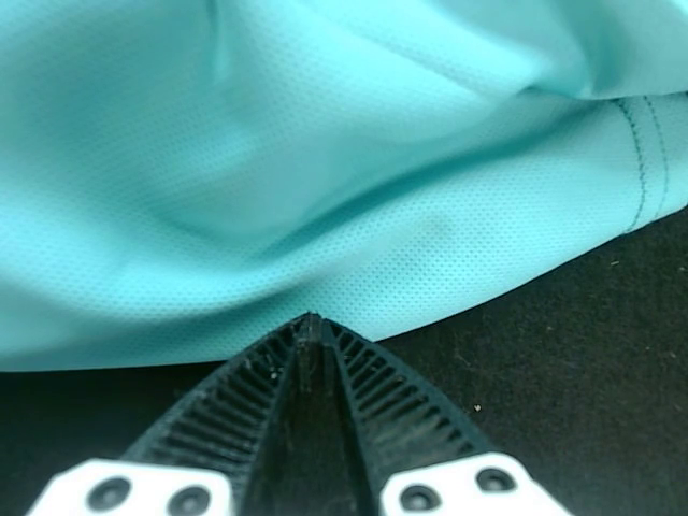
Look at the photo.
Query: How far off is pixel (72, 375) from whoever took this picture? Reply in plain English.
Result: Judging by eye, pixel (72, 375) is 13.1 cm from the camera.
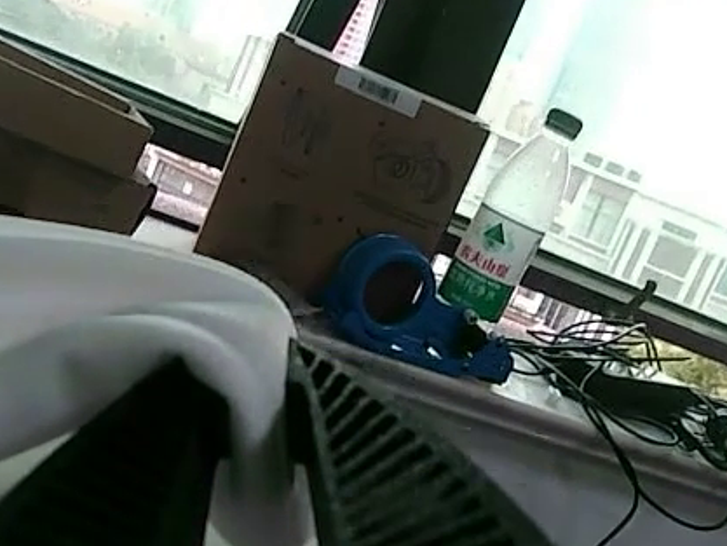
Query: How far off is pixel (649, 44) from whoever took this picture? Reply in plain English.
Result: Judging by eye, pixel (649, 44) is 86.1 cm from the camera.
